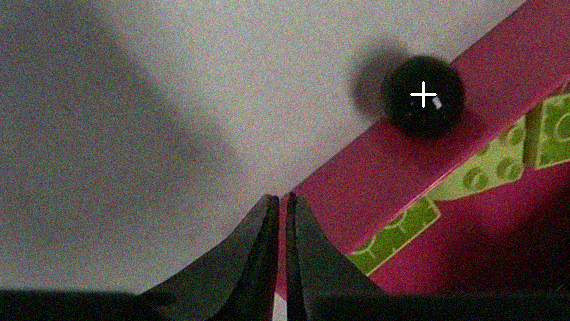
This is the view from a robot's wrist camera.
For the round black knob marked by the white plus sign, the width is 0.028 m.
